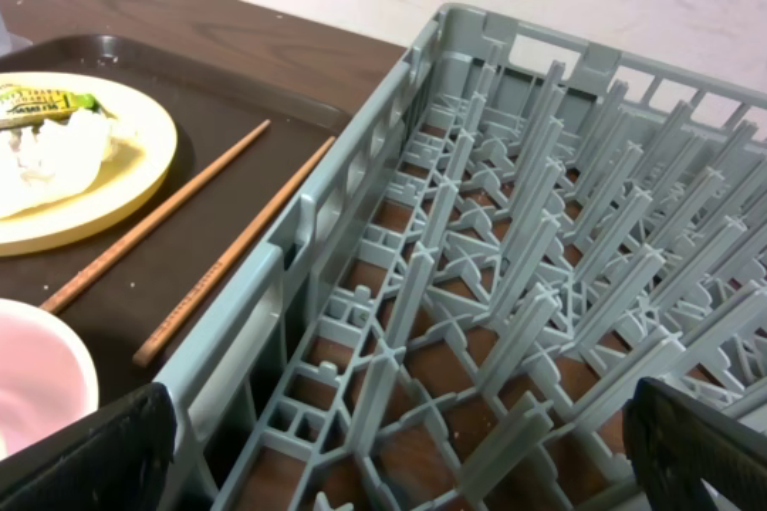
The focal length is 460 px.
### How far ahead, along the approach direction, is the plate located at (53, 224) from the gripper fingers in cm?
18.4 centimetres

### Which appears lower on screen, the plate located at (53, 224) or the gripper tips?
The gripper tips

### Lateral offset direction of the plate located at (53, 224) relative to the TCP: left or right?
Left

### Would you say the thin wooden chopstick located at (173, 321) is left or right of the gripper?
Left

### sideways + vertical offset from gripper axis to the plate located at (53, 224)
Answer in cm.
20.6 centimetres to the left, 2.8 centimetres down

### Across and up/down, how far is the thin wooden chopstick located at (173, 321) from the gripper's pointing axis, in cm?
11.7 centimetres to the left, 6.4 centimetres down

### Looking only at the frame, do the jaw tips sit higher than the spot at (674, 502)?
Yes

